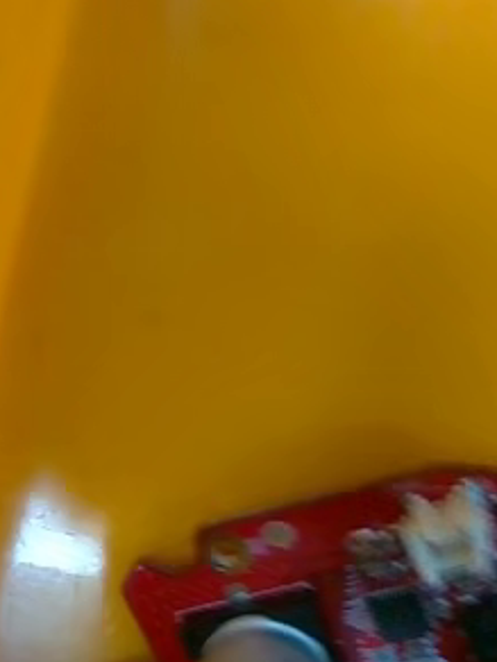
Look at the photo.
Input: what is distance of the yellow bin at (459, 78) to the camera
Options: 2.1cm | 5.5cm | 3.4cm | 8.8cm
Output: 8.8cm
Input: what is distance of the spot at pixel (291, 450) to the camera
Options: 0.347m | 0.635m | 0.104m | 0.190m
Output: 0.104m
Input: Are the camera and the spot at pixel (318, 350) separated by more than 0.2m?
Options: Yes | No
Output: No
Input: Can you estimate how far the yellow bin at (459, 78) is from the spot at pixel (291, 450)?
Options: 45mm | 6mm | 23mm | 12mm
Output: 45mm
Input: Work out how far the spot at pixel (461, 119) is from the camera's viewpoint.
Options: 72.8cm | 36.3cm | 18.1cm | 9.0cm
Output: 9.0cm
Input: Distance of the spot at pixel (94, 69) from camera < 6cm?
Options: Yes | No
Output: No
